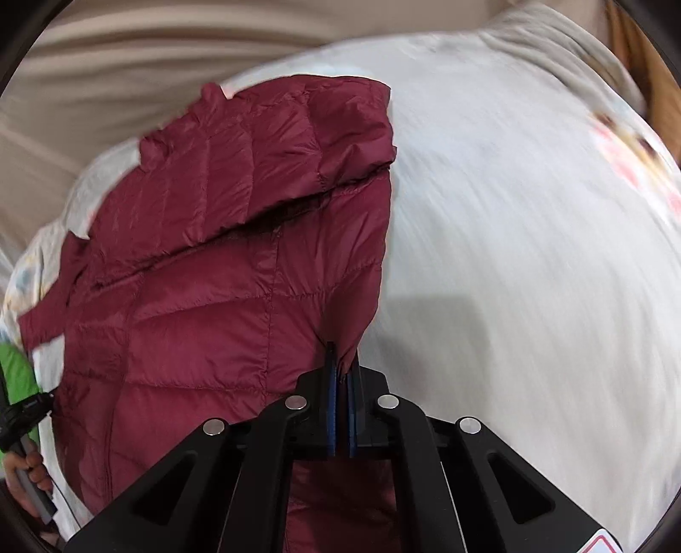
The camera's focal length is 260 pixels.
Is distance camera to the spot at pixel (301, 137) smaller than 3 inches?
no
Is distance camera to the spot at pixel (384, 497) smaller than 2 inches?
no
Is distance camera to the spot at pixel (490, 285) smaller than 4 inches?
no
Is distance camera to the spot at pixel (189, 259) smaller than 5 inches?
no
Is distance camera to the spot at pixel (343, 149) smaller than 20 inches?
yes
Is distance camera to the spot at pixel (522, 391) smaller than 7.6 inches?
yes
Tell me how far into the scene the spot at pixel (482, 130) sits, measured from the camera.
7.3 inches
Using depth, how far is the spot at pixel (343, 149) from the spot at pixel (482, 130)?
5.5 inches
